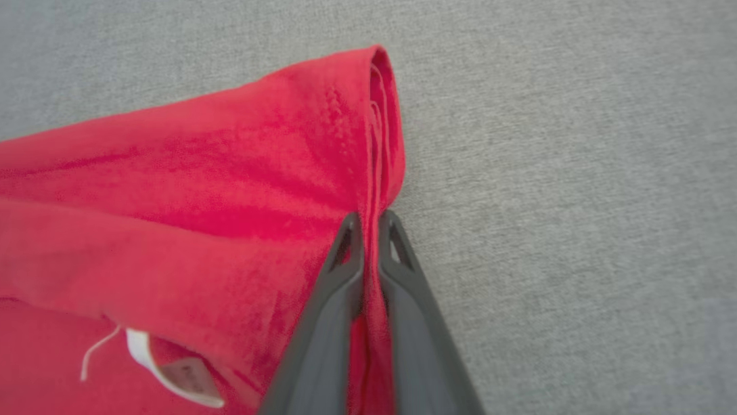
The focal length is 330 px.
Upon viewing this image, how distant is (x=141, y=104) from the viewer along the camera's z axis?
0.147 metres

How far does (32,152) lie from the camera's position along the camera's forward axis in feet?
0.418

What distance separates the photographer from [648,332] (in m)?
0.108

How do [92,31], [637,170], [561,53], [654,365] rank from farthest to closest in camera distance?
[92,31] > [561,53] > [637,170] > [654,365]

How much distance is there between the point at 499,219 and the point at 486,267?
19 millimetres

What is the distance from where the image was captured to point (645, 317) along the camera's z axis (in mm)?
110

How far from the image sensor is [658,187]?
4.89 inches

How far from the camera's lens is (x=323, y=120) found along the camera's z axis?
0.114 meters

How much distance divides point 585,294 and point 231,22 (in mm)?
196

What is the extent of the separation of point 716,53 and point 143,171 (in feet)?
0.831

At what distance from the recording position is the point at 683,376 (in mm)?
103

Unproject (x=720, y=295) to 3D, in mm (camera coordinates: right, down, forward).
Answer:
(116, 29, 110)

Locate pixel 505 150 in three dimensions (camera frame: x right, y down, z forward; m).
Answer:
(0.054, -0.022, 0.132)

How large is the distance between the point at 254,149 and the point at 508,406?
122 millimetres

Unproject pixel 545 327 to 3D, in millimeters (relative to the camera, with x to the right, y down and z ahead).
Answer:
(58, 39, 112)

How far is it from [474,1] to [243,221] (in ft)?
0.497

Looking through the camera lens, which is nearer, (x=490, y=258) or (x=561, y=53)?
(x=490, y=258)

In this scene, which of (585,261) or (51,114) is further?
(51,114)

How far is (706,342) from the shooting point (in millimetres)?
105

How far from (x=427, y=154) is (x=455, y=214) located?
0.089 feet

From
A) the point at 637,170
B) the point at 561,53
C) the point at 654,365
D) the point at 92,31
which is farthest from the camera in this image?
the point at 92,31

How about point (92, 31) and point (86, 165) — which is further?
point (92, 31)

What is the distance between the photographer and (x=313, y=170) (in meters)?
0.122
